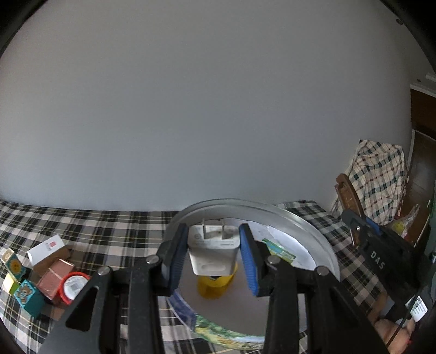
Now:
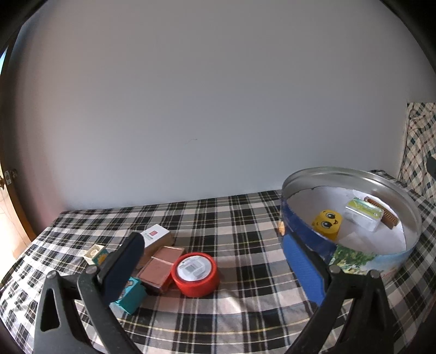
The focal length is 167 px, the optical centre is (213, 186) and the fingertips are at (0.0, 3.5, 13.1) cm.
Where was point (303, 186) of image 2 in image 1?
[208, 217]
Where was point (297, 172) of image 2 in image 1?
[203, 201]
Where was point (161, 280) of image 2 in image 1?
[53, 292]
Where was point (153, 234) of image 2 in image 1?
[52, 245]
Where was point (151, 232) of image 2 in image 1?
[51, 243]
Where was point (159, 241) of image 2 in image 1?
[56, 253]
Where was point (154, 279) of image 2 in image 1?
[48, 290]
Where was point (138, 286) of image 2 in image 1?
[36, 295]
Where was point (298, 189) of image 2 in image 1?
[201, 218]
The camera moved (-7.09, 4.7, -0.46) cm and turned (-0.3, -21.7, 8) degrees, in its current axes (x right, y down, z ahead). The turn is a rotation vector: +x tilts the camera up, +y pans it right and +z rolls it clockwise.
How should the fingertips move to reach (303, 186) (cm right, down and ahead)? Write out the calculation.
Match in image 1: (208, 217)
Lens distortion: too large to triangulate
Depth by eye ≈ 31.3 cm
Right of the camera ≈ 19.0 cm
Down from the camera ≈ 0.2 cm
From the fingertips = (right, down, depth) - fingertips = (19.0, 0.2, 31.3) - (0.0, 3.5, 13.1) = (19.0, -3.3, 18.2) cm
Between the fingers? no
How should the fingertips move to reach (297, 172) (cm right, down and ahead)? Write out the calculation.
Match in image 1: (203, 201)
Lens distortion: too large to triangulate
Depth by eye ≈ 29.0 cm
Right of the camera ≈ 16.1 cm
Down from the camera ≈ -2.7 cm
From the fingertips = (right, down, depth) - fingertips = (16.1, -2.7, 29.0) - (0.0, 3.5, 13.1) = (16.1, -6.2, 15.9) cm
Between the fingers? no
